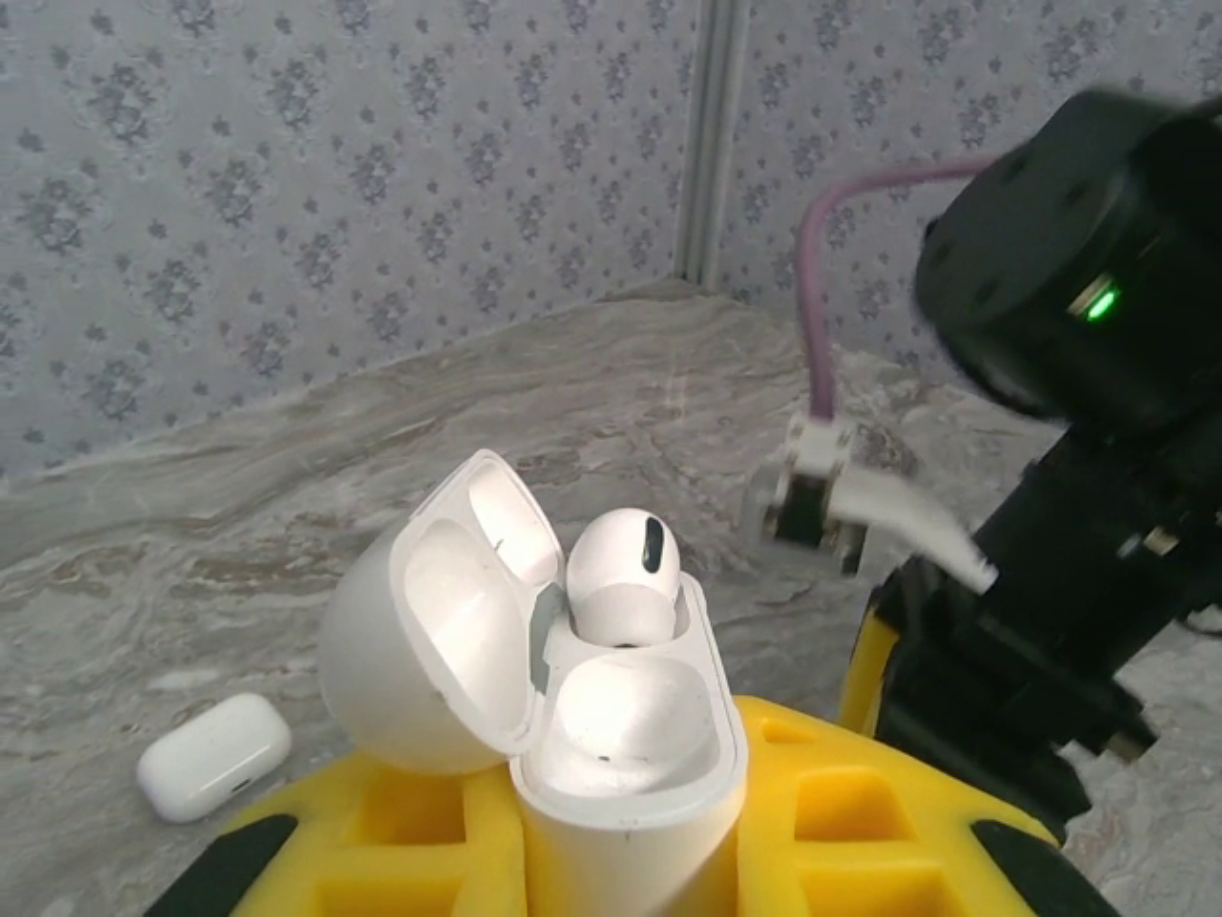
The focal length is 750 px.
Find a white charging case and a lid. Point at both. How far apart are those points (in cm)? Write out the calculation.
White charging case: pixel (455, 669), depth: about 6.0 cm
Lid: pixel (440, 616), depth: about 6.3 cm
Difference across the image: about 0.4 cm
Depth difference = 6.3 - 6.0 = 0.3 cm
Distance = sqrt(difference across the image^2 + depth difference^2) = sqrt(0.4^2 + 0.3^2) = 0.5 cm
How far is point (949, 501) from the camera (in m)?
0.568
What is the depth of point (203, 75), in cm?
52.0
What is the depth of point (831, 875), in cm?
5.6
